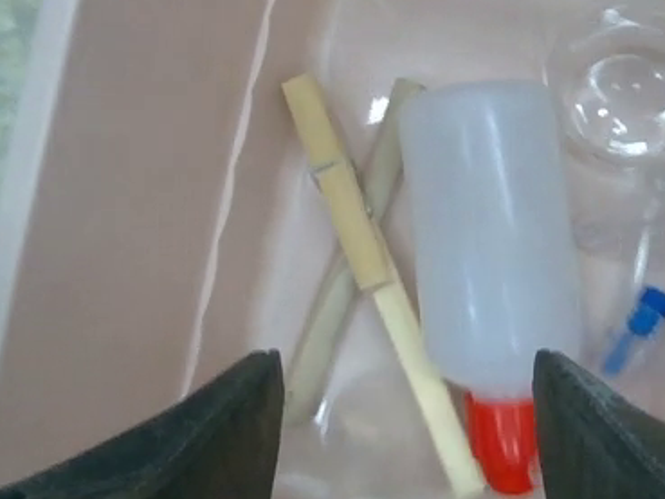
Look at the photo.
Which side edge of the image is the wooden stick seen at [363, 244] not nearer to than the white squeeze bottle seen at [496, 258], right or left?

right

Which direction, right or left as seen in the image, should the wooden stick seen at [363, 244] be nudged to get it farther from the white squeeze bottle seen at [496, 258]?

left

